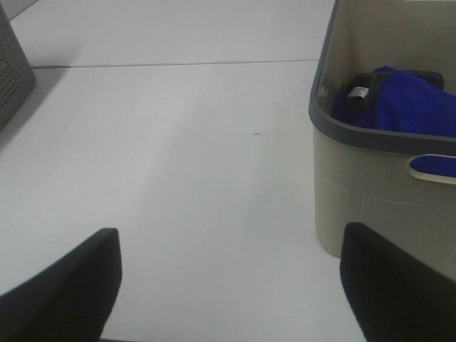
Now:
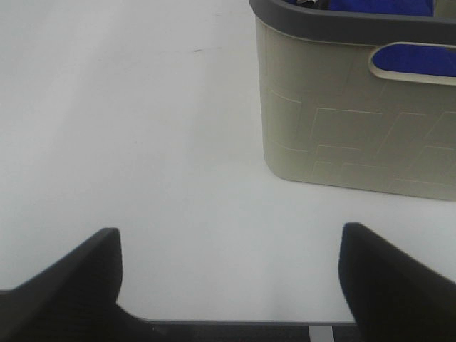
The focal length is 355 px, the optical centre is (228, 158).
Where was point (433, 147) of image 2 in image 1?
out of view
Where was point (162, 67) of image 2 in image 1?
[227, 148]
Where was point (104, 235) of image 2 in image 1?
on the gripper
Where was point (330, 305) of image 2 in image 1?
out of view
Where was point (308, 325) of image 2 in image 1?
out of view
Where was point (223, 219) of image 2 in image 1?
[278, 288]
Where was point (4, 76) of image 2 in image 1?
[100, 151]
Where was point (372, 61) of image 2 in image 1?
[409, 165]
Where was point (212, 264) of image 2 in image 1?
[268, 330]
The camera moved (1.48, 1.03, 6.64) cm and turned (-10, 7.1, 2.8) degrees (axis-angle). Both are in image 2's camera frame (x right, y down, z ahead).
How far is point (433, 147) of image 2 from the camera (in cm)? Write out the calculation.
In image 1: out of view, so can't triangulate
Estimated depth ≈ 28.2 cm
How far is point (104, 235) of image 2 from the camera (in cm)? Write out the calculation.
In image 1: it moves with the camera, so can't triangulate
Estimated depth ≈ 10.8 cm
